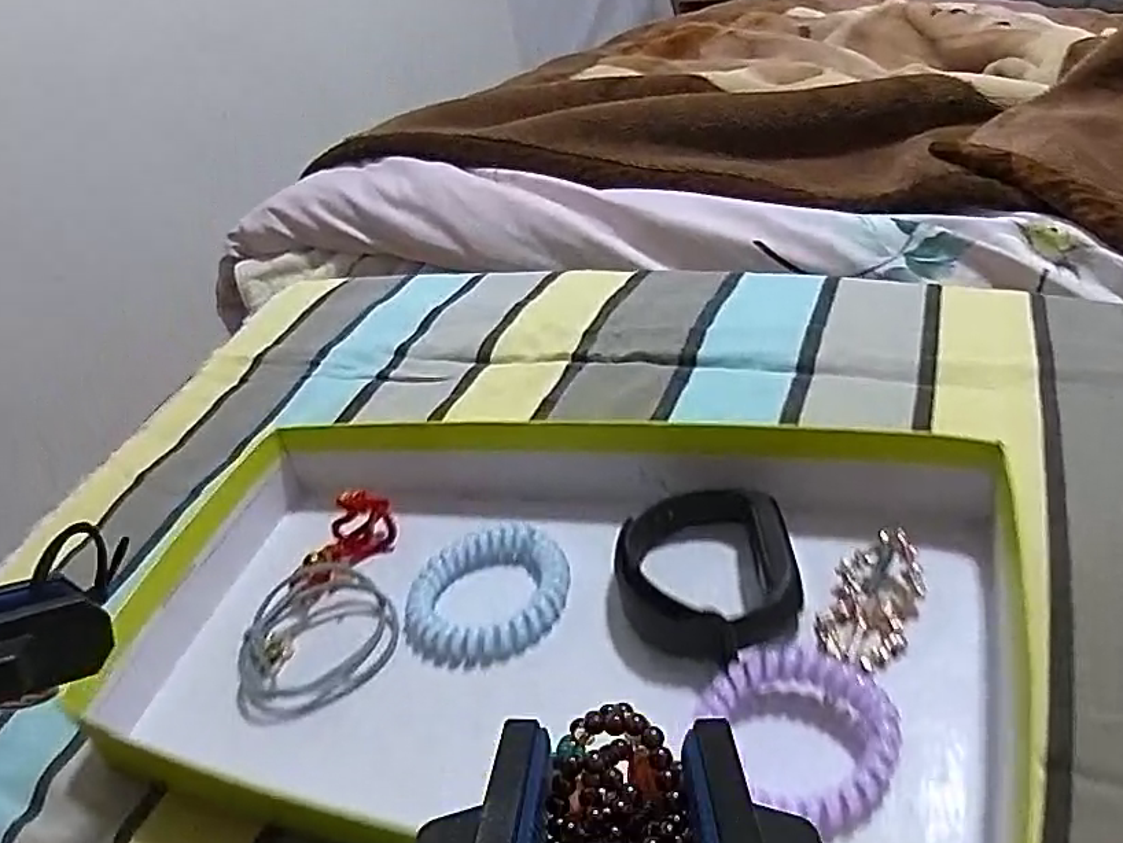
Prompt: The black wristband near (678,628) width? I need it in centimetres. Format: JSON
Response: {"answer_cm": 5.1}

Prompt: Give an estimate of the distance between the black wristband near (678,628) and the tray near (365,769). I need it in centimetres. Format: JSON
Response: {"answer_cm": 9.9}

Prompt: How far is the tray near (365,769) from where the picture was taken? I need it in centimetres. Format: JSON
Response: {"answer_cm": 23.2}

